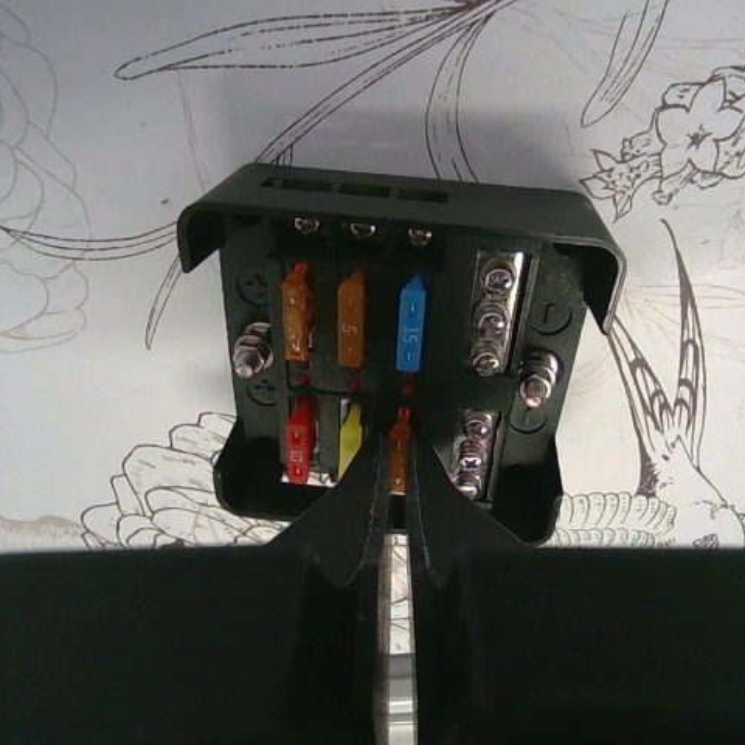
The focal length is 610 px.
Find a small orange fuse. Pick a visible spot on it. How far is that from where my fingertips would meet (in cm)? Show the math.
Where the fingertips would meet: pixel (381, 447), depth ≈ 15.0 cm
Small orange fuse: pixel (298, 295), depth ≈ 13.1 cm
Ahead = object depth − fingertip depth = 13.1 − 15.0 = -1.9 cm
Right of the fingertips ≈ -1.7 cm
Down from the fingertips ≈ -3.5 cm
Distance = √(ahead² + right² + down²) = √((-1.9)² + (-1.7)² + (-3.5)²) = 4.3 cm
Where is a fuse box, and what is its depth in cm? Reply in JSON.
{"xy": [398, 306], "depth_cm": 13.6}
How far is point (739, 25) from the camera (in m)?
0.121
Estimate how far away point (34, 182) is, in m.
0.151
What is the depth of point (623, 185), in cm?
13.9
